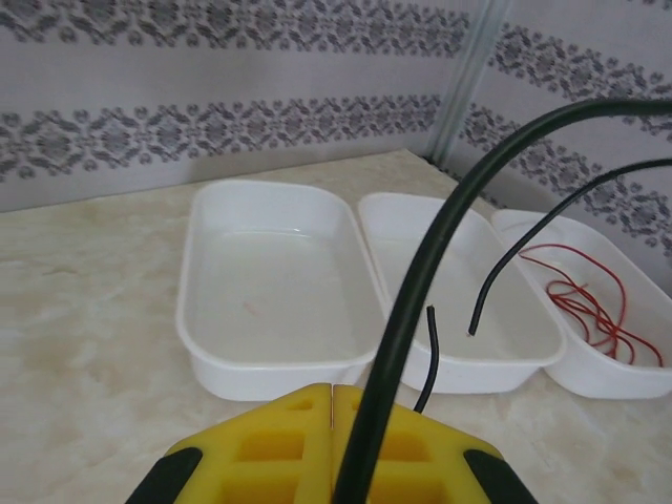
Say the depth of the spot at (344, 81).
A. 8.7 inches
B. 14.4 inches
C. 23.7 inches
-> C
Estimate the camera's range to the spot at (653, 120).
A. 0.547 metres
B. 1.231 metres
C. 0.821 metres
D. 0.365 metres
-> A
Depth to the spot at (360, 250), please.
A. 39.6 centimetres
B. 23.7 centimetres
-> A
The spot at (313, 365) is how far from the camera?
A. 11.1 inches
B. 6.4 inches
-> A
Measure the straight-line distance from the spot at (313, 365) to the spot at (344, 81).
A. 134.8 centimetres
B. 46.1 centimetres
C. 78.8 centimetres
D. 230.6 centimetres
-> B
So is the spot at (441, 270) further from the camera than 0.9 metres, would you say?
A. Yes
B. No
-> B
